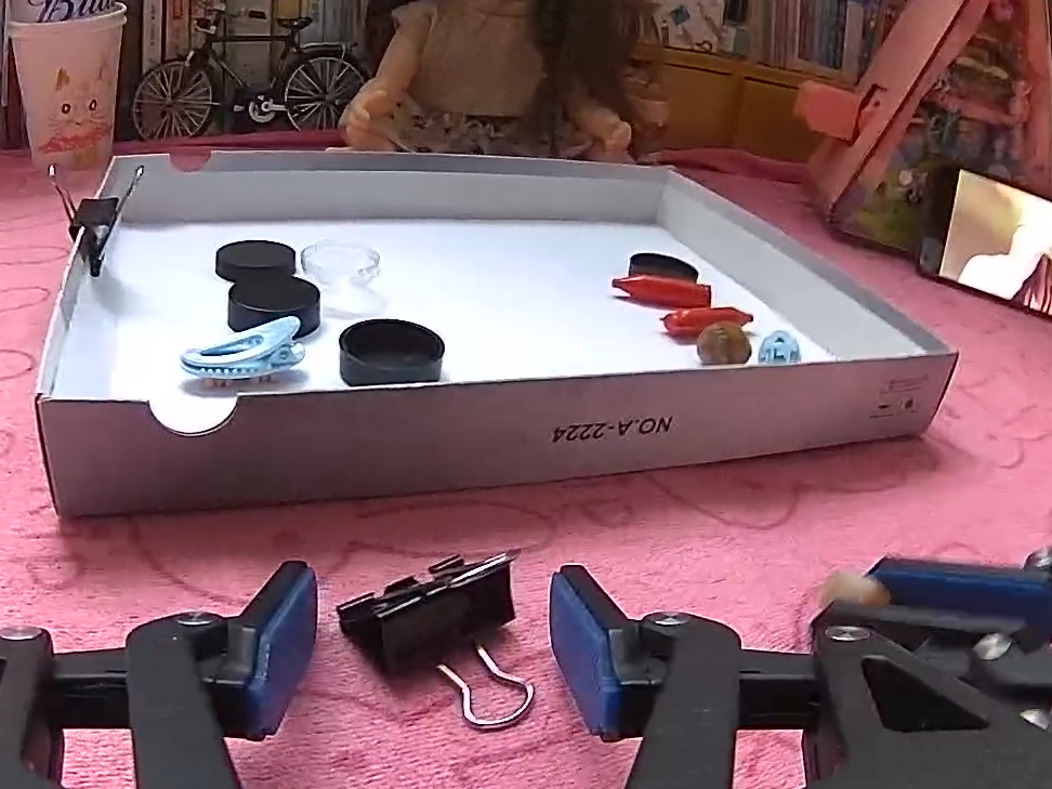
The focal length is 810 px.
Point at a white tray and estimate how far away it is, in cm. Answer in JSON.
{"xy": [499, 443], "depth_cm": 20.8}
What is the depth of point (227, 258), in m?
0.316
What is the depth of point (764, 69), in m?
0.609
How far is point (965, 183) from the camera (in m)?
0.433
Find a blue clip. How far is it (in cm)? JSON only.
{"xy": [245, 356], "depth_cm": 24.2}
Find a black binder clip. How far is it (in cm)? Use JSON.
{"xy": [429, 621], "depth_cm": 15.8}
